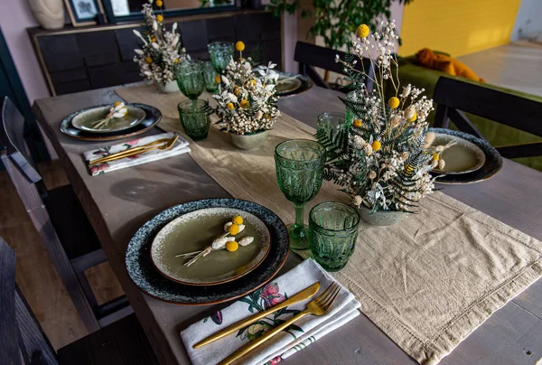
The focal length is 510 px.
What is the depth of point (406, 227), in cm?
87.4
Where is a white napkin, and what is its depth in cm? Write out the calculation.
Location: (137, 157)
Endpoints: (88, 162), (187, 143)
Span in the image = sqrt((187 - 88)**2 + (162 - 143)**2) = 101 px
Actual span ~ 22.2 cm
Distance = focal length * actual span / span in the image = 510 * 22.2 / 101 = 112.1 cm
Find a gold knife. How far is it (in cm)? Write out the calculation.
Location: (261, 314)
Endpoints: (193, 347), (319, 286)
Span in the image = sqrt((319 - 193)**2 + (347 - 286)**2) = 140 px
Actual span ~ 20.2 cm
Distance = focal length * actual span / span in the image = 510 * 20.2 / 140 = 73.6 cm
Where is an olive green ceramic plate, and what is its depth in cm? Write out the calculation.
Location: (202, 238)
Endpoints: (151, 254), (270, 240)
Span in the image = sqrt((270 - 151)**2 + (254 - 240)**2) = 120 px
Actual span ~ 19.3 cm
Distance = focal length * actual span / span in the image = 510 * 19.3 / 120 = 82.0 cm
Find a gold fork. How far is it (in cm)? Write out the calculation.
Location: (137, 150)
Endpoints: (88, 163), (178, 137)
Span in the image = sqrt((178 - 88)**2 + (163 - 137)**2) = 94 px
Actual span ~ 21.1 cm
Distance = focal length * actual span / span in the image = 510 * 21.1 / 94 = 114.5 cm
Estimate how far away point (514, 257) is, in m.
0.801
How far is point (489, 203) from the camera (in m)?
0.932
